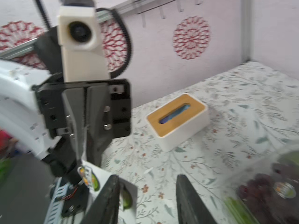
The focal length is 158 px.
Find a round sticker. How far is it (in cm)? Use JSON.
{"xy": [282, 189], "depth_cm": 24.3}
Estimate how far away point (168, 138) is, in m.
0.447
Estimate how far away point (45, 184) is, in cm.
52.4
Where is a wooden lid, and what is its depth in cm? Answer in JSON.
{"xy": [178, 117], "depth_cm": 48.5}
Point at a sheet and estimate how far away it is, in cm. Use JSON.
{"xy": [90, 176], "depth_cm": 10.2}
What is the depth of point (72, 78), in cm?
16.9
